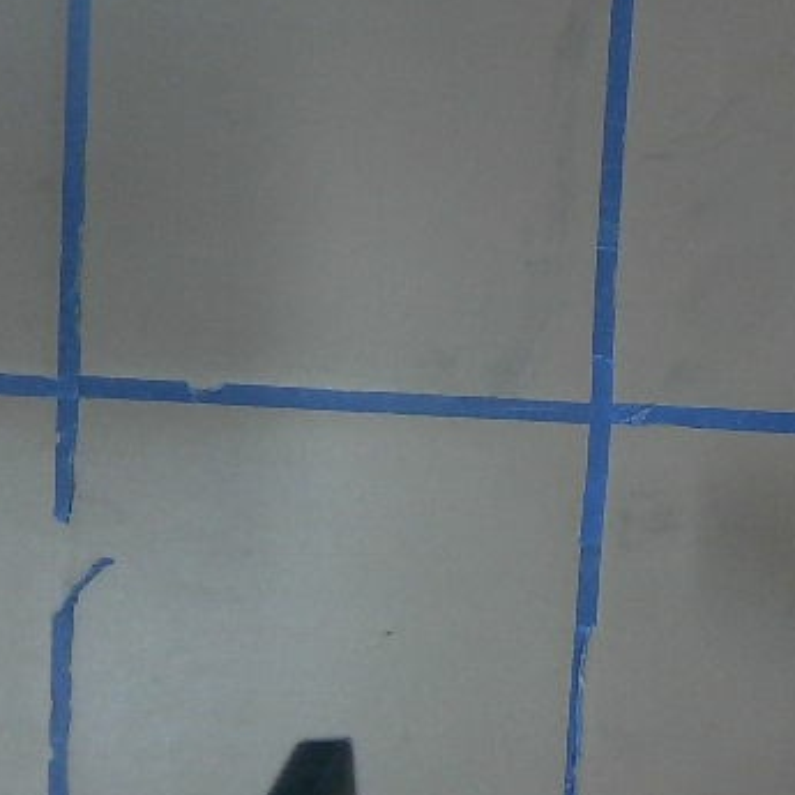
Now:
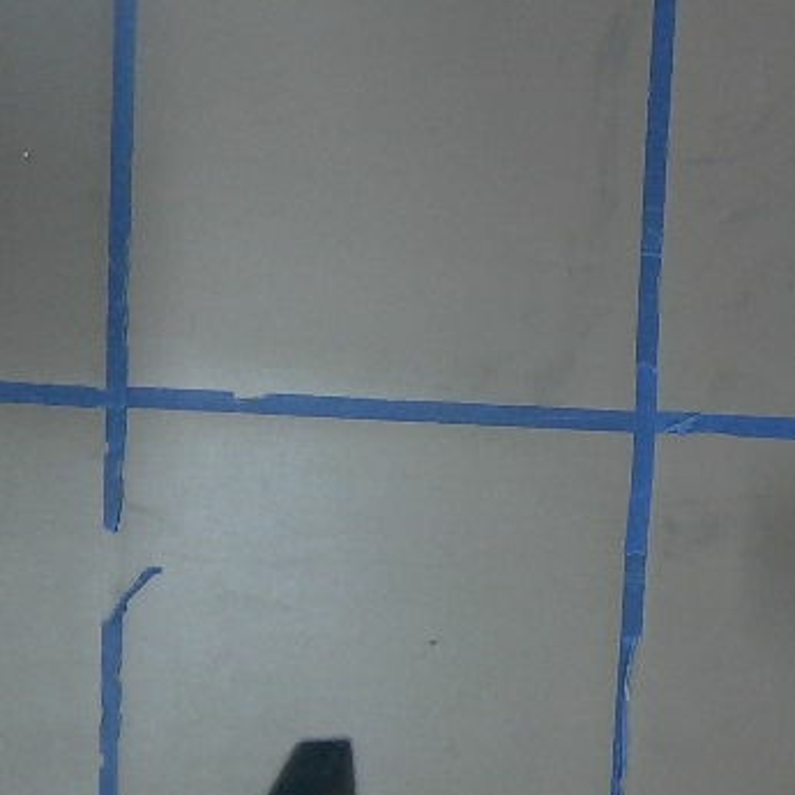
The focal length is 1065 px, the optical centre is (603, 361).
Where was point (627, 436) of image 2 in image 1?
[583, 427]
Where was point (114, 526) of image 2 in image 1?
[64, 517]
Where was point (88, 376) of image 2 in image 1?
[40, 366]
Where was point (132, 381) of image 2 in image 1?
[84, 370]
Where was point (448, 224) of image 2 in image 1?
[406, 216]
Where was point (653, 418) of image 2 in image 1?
[608, 409]
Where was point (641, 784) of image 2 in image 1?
[595, 772]
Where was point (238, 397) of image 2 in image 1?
[193, 387]
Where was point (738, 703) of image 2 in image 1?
[690, 691]
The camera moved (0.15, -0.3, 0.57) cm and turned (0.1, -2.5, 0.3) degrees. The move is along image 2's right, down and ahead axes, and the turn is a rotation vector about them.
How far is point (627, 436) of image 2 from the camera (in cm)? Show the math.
Same point in image 1: (583, 427)
Lens distortion: small
Corrected for the turn = (583, 427) rotated by (-0.1, 2.5, -0.3) degrees = (630, 429)
Disparity in y = 429 - 436 = -7 px, too small to triangulate
Depth by eye: about 49.4 cm
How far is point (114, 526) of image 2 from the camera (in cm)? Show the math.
Same point in image 1: (64, 517)
Lens distortion: small
Corrected for the turn = (64, 517) rotated by (-0.1, 2.5, -0.3) degrees = (122, 518)
Disparity in x = 122 - 114 = 8 px, too small to triangulate
Depth by eye: about 50.1 cm
